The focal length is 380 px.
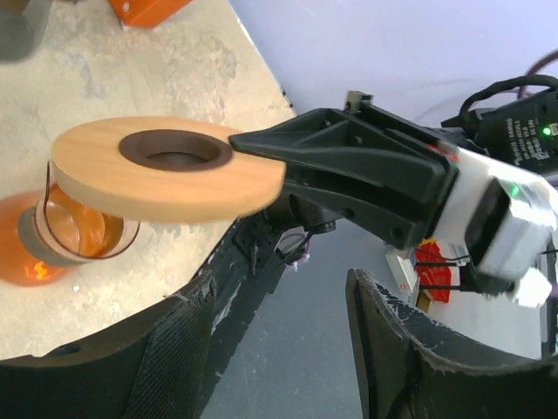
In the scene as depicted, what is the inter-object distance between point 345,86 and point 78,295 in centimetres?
59.9

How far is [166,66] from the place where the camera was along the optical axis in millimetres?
549

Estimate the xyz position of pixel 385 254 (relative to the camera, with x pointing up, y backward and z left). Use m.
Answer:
(-0.115, -0.940, -0.274)

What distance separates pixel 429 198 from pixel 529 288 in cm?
6.8

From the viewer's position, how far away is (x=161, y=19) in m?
0.521

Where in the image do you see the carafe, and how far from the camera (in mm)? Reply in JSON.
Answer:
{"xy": [42, 240], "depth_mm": 282}

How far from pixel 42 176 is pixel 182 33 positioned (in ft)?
1.041

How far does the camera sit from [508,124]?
0.795ft

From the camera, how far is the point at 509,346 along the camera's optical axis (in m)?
2.311

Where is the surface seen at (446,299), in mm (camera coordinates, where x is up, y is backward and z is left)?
(-701, -2803, -1306)

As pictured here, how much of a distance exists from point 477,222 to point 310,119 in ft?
0.404

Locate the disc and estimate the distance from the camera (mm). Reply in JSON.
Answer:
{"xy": [164, 170], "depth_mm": 183}

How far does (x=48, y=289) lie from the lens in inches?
14.87

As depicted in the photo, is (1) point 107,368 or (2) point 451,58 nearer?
(1) point 107,368

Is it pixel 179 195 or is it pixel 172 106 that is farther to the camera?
pixel 172 106

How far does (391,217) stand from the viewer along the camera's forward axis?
0.711 feet

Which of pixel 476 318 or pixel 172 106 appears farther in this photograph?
pixel 476 318

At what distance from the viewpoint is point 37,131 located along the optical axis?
40.2 centimetres

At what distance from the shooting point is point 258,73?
2.344 feet
